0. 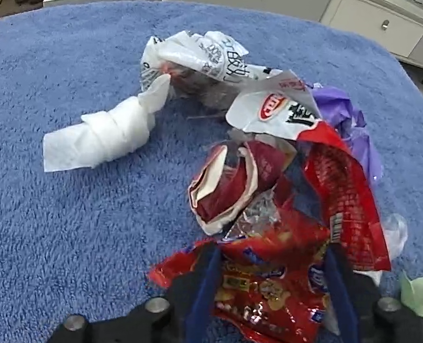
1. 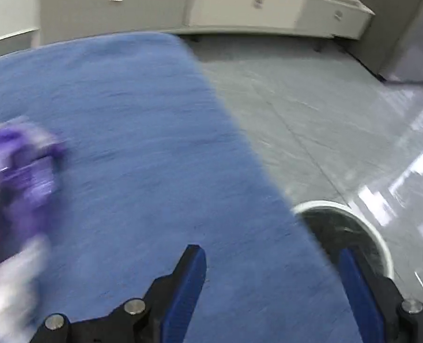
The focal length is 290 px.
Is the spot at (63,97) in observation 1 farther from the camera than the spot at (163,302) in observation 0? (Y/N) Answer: Y
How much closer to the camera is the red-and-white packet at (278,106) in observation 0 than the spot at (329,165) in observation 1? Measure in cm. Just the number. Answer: 84.2
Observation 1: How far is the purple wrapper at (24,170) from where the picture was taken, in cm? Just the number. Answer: 18.8
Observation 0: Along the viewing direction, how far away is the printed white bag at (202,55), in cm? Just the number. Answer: 17.0
